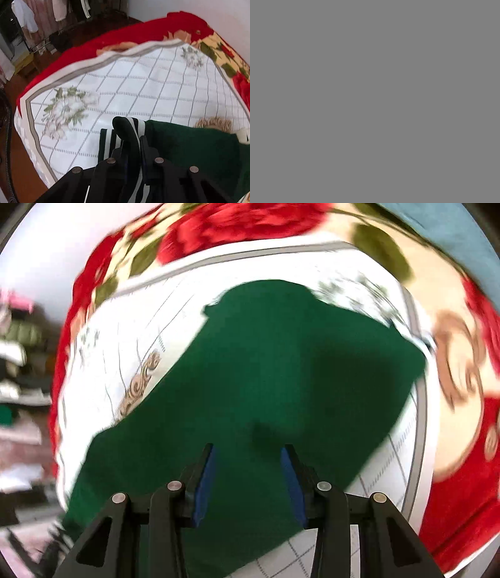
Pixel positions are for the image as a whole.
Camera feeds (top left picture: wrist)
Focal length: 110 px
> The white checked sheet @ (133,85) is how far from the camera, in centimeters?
about 35.4 cm
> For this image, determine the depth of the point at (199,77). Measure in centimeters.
about 39.3 cm
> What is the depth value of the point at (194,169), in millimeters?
about 61 mm
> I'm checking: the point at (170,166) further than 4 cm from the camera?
yep
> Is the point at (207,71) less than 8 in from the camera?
nope
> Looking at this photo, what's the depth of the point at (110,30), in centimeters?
about 131.2 cm
